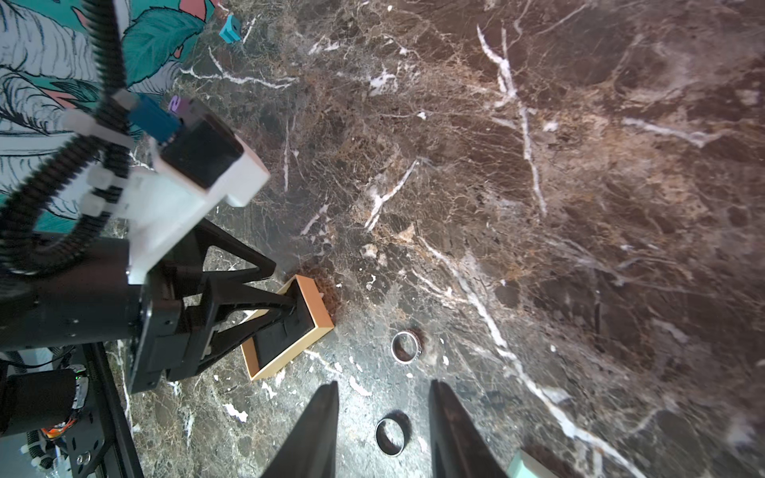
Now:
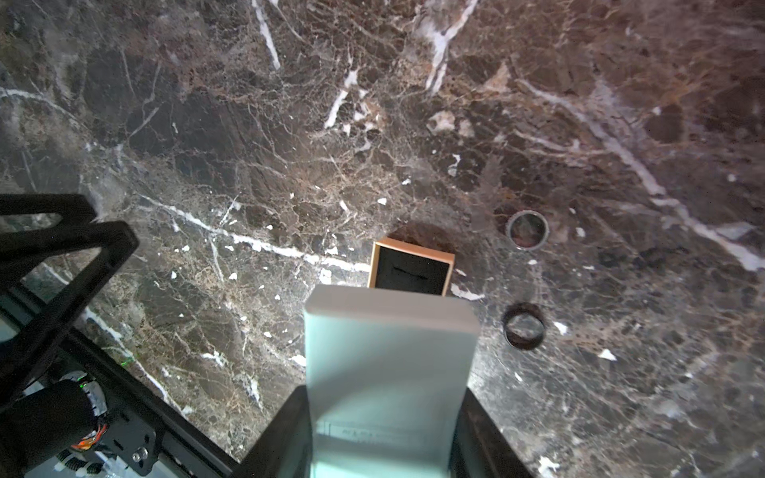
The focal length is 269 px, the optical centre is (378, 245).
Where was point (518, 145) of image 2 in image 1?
[412, 281]
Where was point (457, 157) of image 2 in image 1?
[373, 277]
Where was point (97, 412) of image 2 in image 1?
[75, 406]
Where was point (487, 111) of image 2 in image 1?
[397, 252]
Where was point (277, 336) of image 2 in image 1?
[222, 381]
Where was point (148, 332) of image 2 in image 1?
hidden
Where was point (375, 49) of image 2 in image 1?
[342, 195]
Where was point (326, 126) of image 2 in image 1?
[302, 233]
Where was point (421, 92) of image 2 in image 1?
[361, 228]
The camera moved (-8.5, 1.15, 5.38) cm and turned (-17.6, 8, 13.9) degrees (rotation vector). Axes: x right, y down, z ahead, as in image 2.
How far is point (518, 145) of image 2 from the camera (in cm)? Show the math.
Same point in image 1: (412, 281)
Lens distortion: small
With the camera's turn undone = (412, 281) rotated by (17.6, -8, -13.9) degrees = (372, 194)
Parallax in x = 372 - 518 = -146 px
Pixels from centre = 372 - 378 = -6 px
Depth = (focal length × move right - pixels from centre × move ahead) / parallax = (269 × (-8.5) - (-6) × 5.38) / (-146) = (-2286.5 - (-32.28)) / (-146) = -2254.22 / (-146) = 15.4 cm
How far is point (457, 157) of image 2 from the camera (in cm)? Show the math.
Same point in image 1: (373, 277)
Lens distortion: small
With the camera's turn undone = (373, 277) rotated by (17.6, -8, -13.9) degrees = (333, 199)
Parallax in x = 333 - 457 = -124 px
Pixels from centre = 333 - 378 = -45 px
Depth = (focal length × move right - pixels from centre × move ahead) / parallax = (269 × (-8.5) - (-45) × 5.38) / (-124) = (-2286.5 - (-242.1)) / (-124) = -2044.4 / (-124) = 16.5 cm
